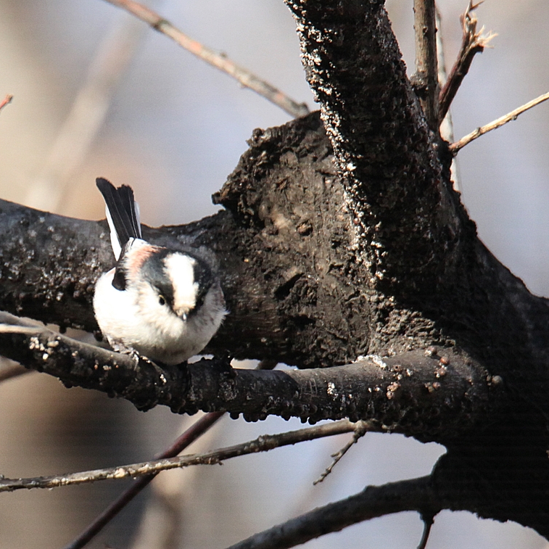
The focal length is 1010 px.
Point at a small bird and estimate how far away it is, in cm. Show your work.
Pixel: (153, 291)
Edges: (96, 179), (187, 357)
Apparent span = √((187 − 96)² + (357 − 179)²) = 200 px
True span ≈ 8.2 cm
Distance from the camera = focal length × true span / apparent span = 1010 × 8.2 / 200 = 41.4 cm
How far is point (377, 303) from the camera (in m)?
0.411
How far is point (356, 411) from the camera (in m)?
0.364
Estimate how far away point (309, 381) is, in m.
0.359
